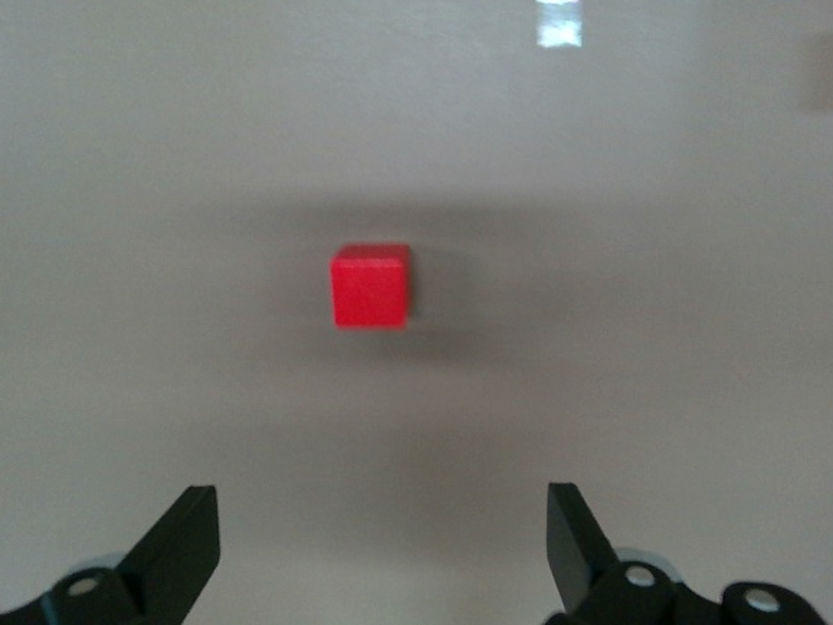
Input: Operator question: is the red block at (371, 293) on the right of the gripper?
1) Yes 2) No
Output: 2)
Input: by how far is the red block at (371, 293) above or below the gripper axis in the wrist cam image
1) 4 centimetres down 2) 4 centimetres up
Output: 2)
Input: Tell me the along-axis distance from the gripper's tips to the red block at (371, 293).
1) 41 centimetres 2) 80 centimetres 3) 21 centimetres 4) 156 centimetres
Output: 3)
